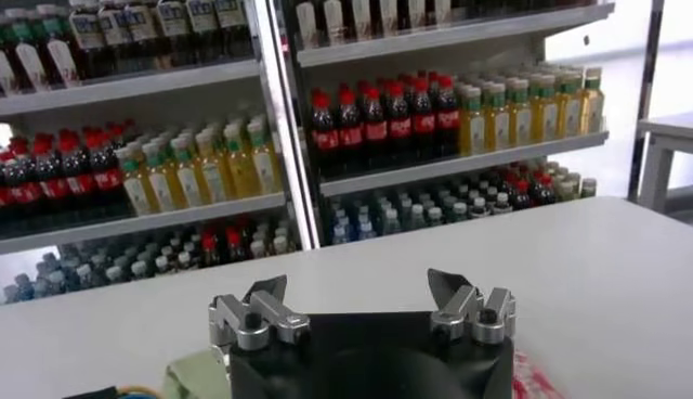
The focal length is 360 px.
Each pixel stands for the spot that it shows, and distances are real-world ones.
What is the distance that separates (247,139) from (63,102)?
0.453 m

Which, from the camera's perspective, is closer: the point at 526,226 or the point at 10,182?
the point at 526,226

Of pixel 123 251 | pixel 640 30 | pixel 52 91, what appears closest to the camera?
pixel 52 91

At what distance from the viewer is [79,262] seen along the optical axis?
1080 mm

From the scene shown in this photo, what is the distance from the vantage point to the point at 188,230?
1238 mm

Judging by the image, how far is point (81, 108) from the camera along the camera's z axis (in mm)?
1193

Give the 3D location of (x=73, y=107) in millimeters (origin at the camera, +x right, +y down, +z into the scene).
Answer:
(-930, -320, 1190)

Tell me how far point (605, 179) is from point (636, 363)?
5.793 ft

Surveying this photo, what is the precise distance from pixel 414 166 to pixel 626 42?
1.257m

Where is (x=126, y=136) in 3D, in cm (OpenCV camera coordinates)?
(-67.5, -20.3, 106.9)

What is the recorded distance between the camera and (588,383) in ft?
0.863

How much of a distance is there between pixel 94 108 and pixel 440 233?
1257mm

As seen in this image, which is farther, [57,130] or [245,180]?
[57,130]

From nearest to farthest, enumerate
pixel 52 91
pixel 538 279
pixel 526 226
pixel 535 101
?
1. pixel 538 279
2. pixel 526 226
3. pixel 52 91
4. pixel 535 101

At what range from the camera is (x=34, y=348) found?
1.294 ft

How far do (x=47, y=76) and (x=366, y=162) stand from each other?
0.850 metres

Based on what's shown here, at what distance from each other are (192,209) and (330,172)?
396mm

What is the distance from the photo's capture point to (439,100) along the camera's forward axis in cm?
100.2

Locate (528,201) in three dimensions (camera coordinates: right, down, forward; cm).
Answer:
(54.1, -0.8, 108.7)

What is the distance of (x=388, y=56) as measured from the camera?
1.222m

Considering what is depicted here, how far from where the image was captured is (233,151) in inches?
38.81

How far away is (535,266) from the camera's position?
404mm

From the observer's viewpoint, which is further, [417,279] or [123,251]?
[123,251]
